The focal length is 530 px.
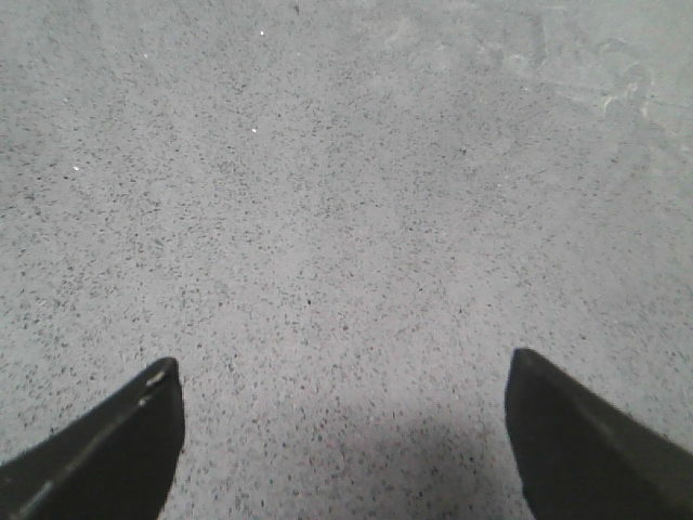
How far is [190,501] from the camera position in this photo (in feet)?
0.84

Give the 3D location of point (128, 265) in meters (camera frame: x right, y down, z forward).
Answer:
(-0.128, 0.011, 0.319)

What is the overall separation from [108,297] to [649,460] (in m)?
0.29

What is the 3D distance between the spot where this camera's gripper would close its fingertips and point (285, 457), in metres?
0.18

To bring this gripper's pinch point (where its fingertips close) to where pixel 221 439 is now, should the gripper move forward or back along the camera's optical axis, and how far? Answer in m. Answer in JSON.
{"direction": "forward", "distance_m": 0.157}

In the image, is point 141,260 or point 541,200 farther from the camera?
point 541,200

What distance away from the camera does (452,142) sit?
410 millimetres

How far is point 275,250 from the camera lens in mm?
338

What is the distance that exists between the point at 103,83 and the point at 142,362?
222mm

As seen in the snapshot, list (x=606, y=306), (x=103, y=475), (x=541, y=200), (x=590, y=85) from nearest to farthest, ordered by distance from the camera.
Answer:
(x=103, y=475) → (x=606, y=306) → (x=541, y=200) → (x=590, y=85)

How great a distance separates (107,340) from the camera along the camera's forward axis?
0.29 m

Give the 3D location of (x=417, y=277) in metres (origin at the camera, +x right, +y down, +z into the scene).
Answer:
(0.048, 0.019, 0.340)

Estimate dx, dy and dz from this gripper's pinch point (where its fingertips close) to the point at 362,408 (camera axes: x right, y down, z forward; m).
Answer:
(0.008, 0.056, 0.174)

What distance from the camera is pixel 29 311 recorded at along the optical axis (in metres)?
0.30

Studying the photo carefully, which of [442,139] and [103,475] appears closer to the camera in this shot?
[103,475]

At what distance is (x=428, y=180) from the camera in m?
0.39

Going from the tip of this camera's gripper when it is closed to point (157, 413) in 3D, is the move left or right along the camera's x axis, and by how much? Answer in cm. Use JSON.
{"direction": "left", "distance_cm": 3.7}

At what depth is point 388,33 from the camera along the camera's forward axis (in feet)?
1.55

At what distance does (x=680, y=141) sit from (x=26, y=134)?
0.50 metres

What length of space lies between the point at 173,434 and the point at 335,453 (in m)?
0.19

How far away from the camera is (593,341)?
13.06 inches

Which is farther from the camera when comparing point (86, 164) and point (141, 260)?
point (86, 164)

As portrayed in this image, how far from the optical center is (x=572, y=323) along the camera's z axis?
0.34m

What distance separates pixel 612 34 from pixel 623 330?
322 millimetres

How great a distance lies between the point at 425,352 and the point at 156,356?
5.95 inches

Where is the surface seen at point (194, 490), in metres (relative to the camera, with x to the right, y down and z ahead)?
(-0.072, 0.117, 0.259)

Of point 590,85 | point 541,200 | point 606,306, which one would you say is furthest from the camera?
point 590,85
